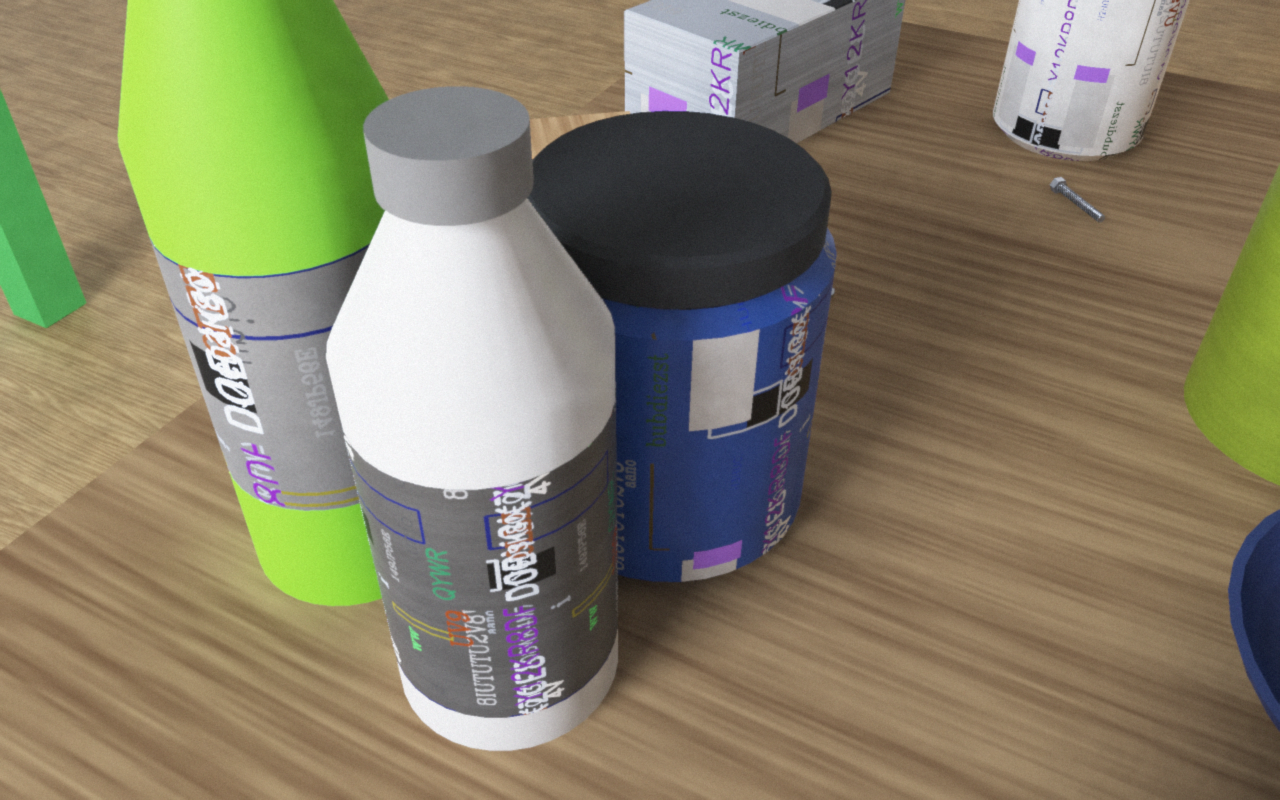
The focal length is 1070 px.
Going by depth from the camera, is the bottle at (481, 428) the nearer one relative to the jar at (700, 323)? yes
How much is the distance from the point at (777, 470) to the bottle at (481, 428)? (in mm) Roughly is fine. 117
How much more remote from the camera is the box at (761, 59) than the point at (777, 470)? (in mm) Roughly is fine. 179
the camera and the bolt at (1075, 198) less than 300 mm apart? no
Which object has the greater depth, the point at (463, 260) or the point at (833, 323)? point at (833, 323)
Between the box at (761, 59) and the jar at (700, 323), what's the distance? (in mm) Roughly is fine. 263
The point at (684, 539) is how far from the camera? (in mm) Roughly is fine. 300
